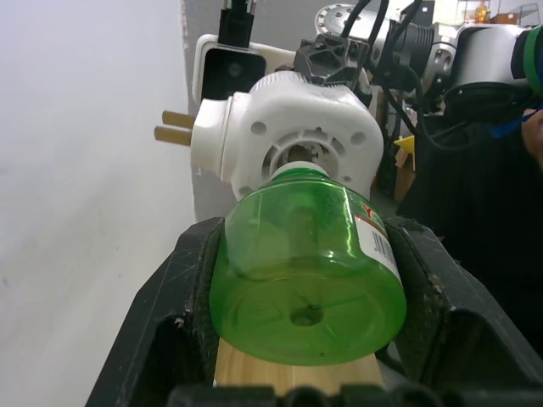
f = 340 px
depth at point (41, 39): 26.8 cm
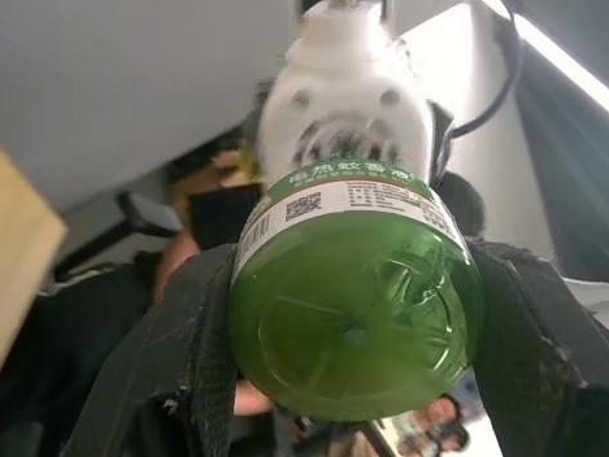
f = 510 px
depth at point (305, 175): 9.3 cm
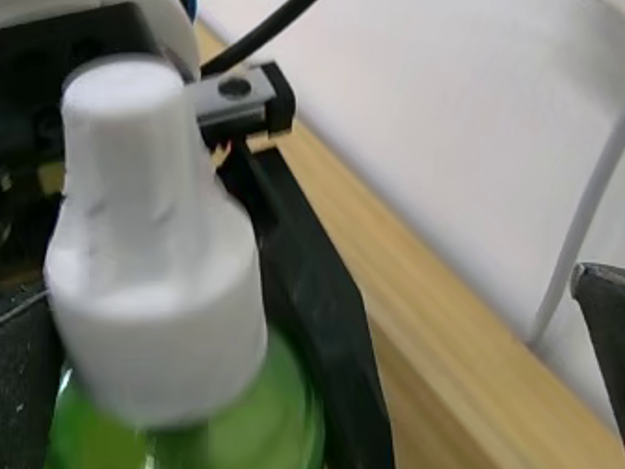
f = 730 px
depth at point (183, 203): 8.1 cm
